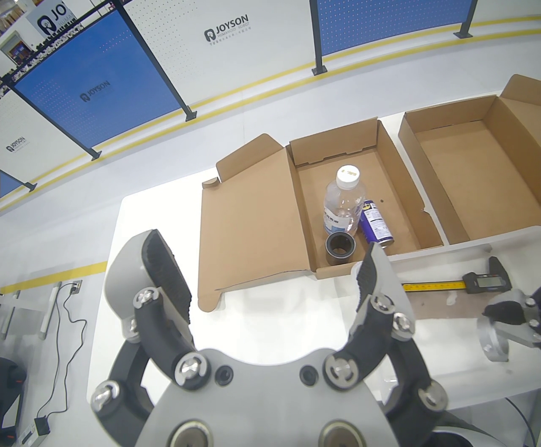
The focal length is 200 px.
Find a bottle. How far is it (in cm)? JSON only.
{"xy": [346, 193], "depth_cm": 29.0}
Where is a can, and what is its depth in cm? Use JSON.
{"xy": [374, 228], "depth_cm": 37.1}
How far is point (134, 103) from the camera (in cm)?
215.9
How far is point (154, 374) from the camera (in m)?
0.42
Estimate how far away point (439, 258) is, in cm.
35.4
